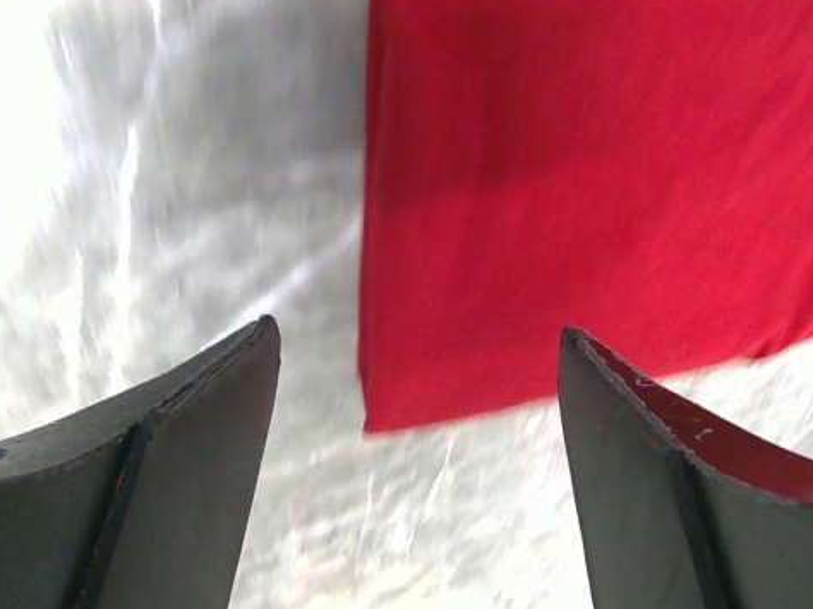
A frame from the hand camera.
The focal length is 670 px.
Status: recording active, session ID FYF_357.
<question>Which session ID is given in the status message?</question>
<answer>The session ID given is FYF_357.</answer>
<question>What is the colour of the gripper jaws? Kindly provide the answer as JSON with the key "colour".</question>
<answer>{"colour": "dark grey"}</answer>
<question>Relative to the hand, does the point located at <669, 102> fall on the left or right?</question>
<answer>right</answer>
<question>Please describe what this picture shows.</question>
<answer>The picture shows a piece of red fabric lying on a pale, shiny, creased surface, with two gripper jaws reaching in from the lower corners.</answer>
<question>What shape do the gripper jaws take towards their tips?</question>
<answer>The gripper jaws taper towards their tips.</answer>
